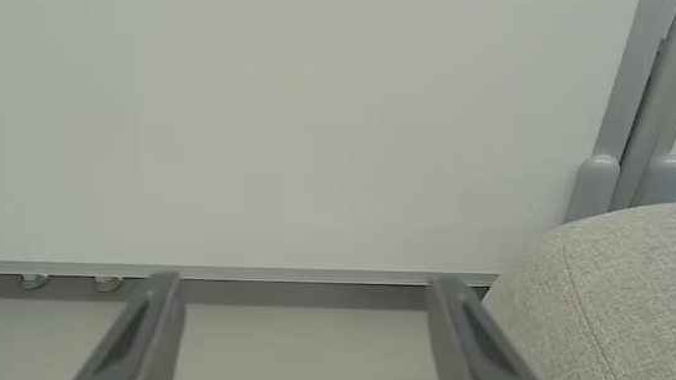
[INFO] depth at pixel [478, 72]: 58.8 centimeters
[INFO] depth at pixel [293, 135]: 61.8 centimeters
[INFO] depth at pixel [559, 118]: 61.2 centimeters
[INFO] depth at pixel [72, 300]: 76.0 centimeters
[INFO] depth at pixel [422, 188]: 65.2 centimeters
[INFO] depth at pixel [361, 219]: 67.2 centimeters
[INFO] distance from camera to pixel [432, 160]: 63.4 centimeters
